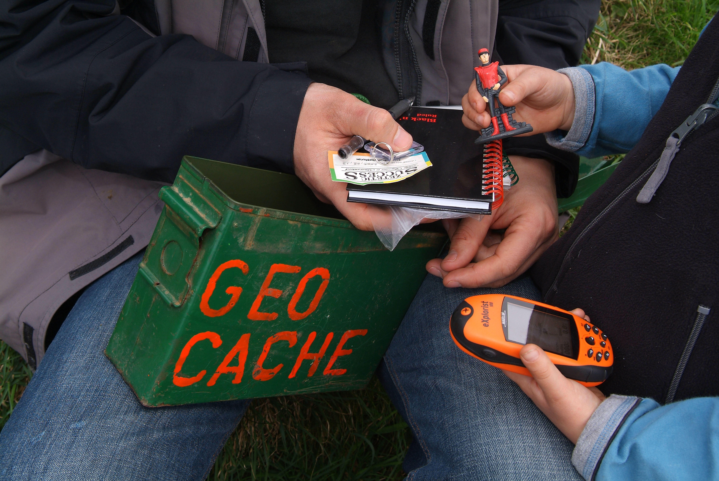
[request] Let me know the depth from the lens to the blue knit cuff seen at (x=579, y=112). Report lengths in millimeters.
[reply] 519 millimetres
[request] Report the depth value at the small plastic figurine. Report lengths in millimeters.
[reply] 458 millimetres
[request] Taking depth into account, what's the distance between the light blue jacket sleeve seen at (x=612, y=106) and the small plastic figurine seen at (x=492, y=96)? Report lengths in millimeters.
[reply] 134 millimetres
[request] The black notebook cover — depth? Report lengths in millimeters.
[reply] 491 millimetres
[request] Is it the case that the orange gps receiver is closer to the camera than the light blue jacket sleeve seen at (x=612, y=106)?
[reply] yes
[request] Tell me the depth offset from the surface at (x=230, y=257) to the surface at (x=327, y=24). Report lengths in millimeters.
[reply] 141 millimetres
